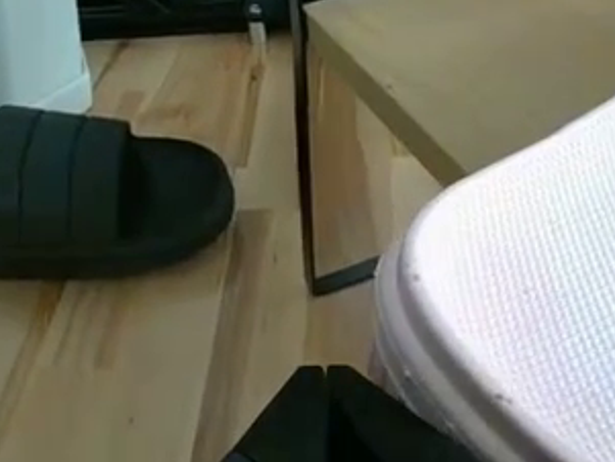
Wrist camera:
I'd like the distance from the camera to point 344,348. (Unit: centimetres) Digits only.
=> 30.9
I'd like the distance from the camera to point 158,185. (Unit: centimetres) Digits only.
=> 36.2
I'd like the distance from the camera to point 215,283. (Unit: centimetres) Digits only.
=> 34.5
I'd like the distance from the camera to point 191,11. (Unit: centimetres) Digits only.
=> 54.4
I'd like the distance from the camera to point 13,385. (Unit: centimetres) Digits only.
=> 30.4
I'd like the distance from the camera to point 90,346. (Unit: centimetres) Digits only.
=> 31.9
